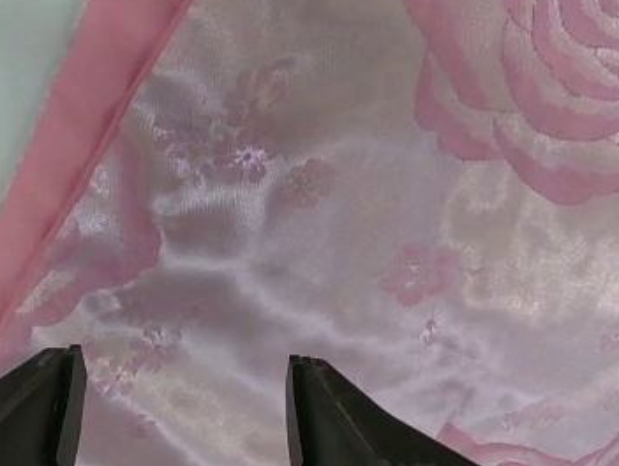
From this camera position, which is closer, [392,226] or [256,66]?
[256,66]

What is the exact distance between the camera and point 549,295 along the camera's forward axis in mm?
264

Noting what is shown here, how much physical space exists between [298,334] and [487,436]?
4.25 inches

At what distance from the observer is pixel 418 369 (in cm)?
26.6

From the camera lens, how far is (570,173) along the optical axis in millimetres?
239

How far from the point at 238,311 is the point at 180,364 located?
0.03 metres

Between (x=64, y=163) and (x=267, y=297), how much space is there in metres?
0.08

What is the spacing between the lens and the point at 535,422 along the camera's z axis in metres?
0.30

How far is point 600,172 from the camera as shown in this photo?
242 millimetres

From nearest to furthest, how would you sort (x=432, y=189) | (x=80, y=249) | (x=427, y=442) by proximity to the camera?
1. (x=427, y=442)
2. (x=80, y=249)
3. (x=432, y=189)

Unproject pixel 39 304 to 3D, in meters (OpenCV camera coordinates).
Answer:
(-0.085, 0.022, 0.208)

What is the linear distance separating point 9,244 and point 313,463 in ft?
0.41

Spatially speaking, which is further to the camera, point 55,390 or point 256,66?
point 256,66

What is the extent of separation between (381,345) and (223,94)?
0.11m

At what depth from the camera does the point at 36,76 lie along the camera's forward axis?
181 millimetres

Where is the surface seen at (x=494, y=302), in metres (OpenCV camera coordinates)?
(0.065, 0.025, 0.258)

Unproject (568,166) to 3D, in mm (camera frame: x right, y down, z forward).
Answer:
(82, -21, 238)

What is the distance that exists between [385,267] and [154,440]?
0.345ft

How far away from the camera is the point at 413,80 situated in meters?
0.21

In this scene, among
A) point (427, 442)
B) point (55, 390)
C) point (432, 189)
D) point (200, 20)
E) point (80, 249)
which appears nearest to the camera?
point (427, 442)

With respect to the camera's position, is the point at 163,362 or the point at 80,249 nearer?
the point at 80,249

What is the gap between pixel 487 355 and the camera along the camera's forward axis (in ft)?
0.89

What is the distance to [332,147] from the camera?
0.687ft
